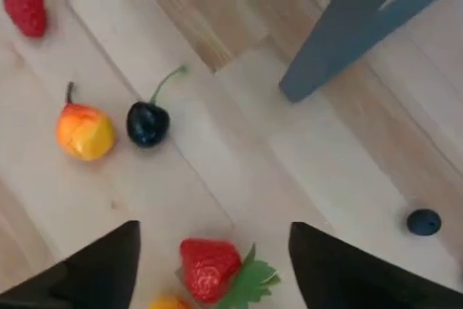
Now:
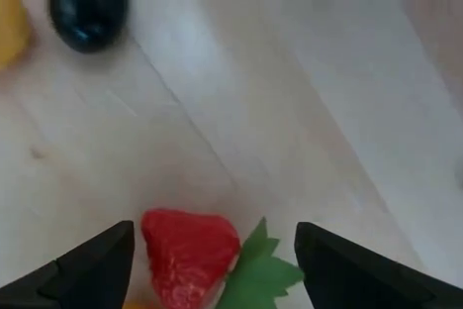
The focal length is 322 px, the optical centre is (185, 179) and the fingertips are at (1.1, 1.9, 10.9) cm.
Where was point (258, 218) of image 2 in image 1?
[250, 243]
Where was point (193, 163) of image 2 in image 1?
[207, 212]
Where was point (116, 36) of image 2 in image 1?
[162, 138]
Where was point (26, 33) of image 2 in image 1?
[114, 139]
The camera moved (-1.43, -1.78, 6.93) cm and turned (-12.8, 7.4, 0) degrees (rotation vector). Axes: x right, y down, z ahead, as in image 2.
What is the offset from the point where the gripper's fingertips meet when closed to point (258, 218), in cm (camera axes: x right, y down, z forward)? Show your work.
Same point in image 1: (250, 243)
Lens distortion: small
Corrected for the turn = (250, 243) rotated by (12.8, -7.4, 0) degrees = (207, 170)
Parallax in x = 207 - 258 = -51 px
Pixels from centre = 207 - 185 = 22 px
Depth = (focal length · move right - pixels from centre · move ahead) / parallax = (322 · (-1.43) - 22 · 6.93) / (-51) = (-460.46 - 152.46) / (-51) = -612.92 / (-51) = 12.0 cm
Right of the camera = (x - centre x) · depth / focal length = (258 - 185) · 12.0 / 322 = 2.7 cm
Down from the camera = (y - centre y) · depth / focal length = (218 - 179) · 12.0 / 322 = 1.5 cm
From the fingertips = (right, down, depth) - fingertips = (2.7, 1.5, 12.0) - (1.1, 1.9, 10.9) = (1.6, -0.4, 1.1) cm
Between the fingers? maybe
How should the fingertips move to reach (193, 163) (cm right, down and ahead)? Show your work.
Same point in image 1: (207, 212)
Lens distortion: small
Corrected for the turn = (207, 212) rotated by (12.8, -7.4, 0) degrees = (165, 140)
Parallax in x = 165 - 193 = -28 px
Pixels from centre = 165 - 185 = -20 px
Depth = (focal length · move right - pixels from centre · move ahead) / parallax = (322 · (-1.43) - (-20) · 6.93) / (-28) = (-460.46 - (-138.6)) / (-28) = -321.86 / (-28) = 11.5 cm
Right of the camera = (x - centre x) · depth / focal length = (193 - 185) · 11.5 / 322 = 0.3 cm
Down from the camera = (y - centre y) · depth / focal length = (163 - 179) · 11.5 / 322 = -0.6 cm
From the fingertips = (right, down, depth) - fingertips = (0.3, -0.6, 11.5) - (1.1, 1.9, 10.9) = (-0.8, -2.5, 0.6) cm
Between the fingers? no
